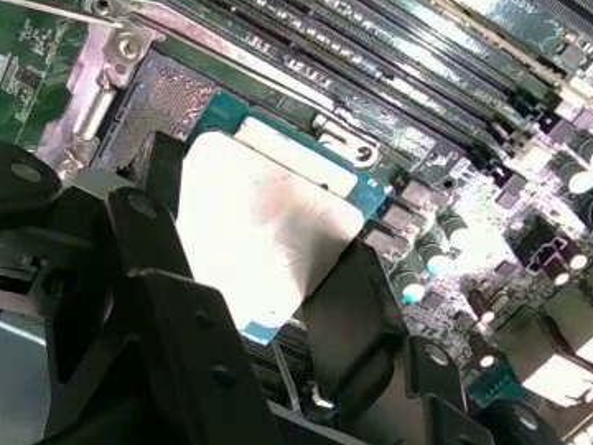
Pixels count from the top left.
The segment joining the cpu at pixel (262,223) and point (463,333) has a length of 142 mm.
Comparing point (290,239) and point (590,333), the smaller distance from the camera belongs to point (290,239).
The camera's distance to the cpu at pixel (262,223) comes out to 152 mm.
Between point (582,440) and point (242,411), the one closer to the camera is point (242,411).
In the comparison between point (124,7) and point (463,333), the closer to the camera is point (124,7).
